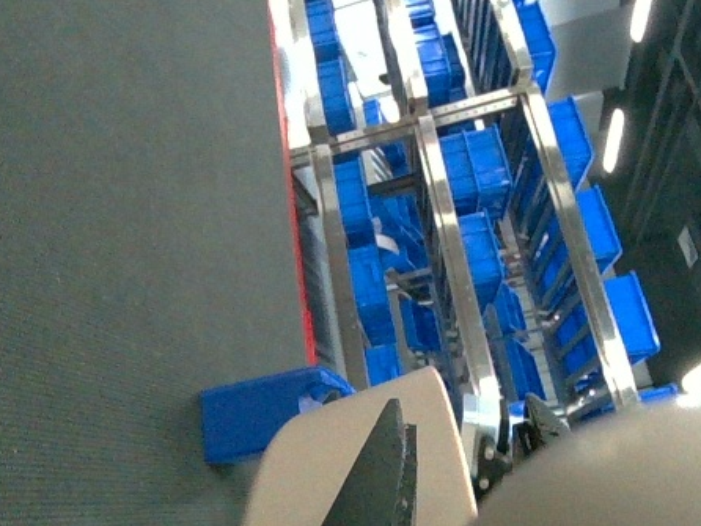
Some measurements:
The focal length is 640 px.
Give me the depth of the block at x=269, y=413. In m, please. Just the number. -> 0.378
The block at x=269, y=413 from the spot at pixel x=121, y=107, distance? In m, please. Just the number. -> 0.218
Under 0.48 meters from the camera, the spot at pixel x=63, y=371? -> Yep.
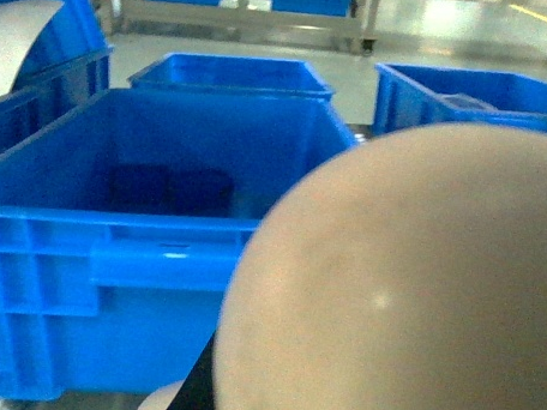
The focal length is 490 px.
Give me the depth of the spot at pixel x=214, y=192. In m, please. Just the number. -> 0.686
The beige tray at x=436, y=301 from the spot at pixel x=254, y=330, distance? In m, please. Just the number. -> 0.027
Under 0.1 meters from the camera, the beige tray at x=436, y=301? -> Yep.
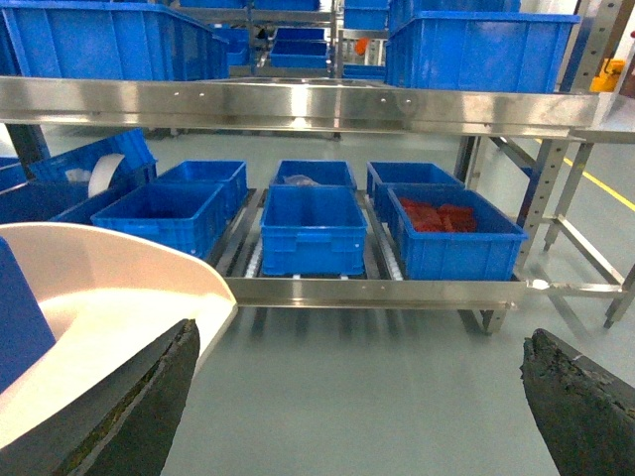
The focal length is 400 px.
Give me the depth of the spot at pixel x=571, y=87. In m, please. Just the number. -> 1.013
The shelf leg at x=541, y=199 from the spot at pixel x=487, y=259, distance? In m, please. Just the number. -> 0.234
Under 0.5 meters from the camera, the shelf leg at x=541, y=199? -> Nope.
